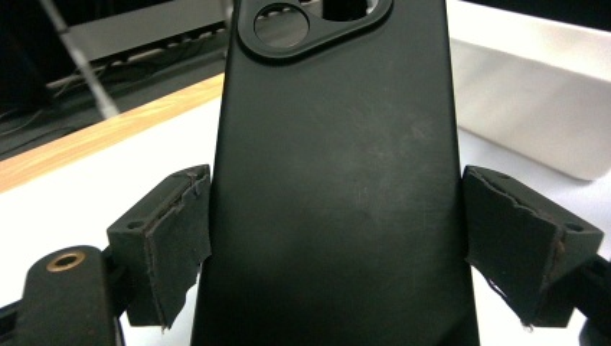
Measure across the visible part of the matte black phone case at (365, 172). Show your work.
True size: about 7.1 cm
Endpoints: (215, 172), (458, 172)
Apparent size = 458 - 215 = 243 px
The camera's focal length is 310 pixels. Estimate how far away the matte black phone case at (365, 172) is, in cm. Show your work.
Depth = focal length * true size / apparent size = 310 * 7.1 / 243 = 9.1 cm
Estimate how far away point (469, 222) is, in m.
0.086
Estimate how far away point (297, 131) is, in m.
0.092
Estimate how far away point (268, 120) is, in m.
0.093
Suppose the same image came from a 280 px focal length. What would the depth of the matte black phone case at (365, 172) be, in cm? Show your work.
Depth = focal length * true size / apparent size = 280 * 7.1 / 243 = 8.2 cm
